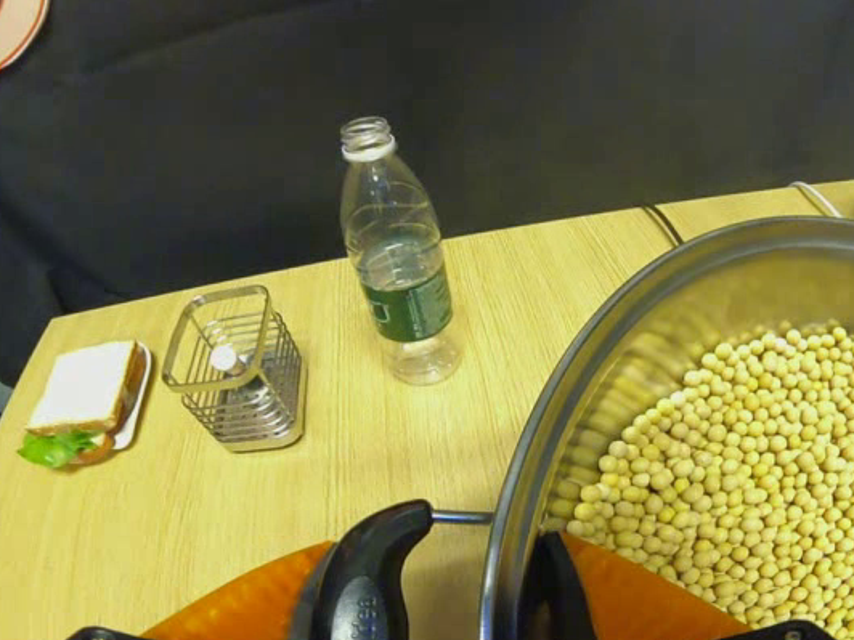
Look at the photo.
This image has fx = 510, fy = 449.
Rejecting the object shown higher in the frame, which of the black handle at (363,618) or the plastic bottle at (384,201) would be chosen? the black handle
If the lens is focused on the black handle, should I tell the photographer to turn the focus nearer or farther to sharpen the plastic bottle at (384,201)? farther
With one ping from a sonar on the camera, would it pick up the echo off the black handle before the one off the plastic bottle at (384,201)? yes
